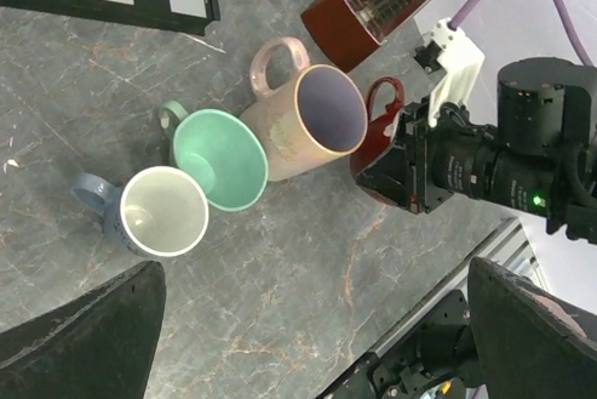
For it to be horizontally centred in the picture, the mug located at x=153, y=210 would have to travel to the right.
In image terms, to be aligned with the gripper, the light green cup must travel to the right.
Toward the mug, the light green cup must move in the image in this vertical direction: down.
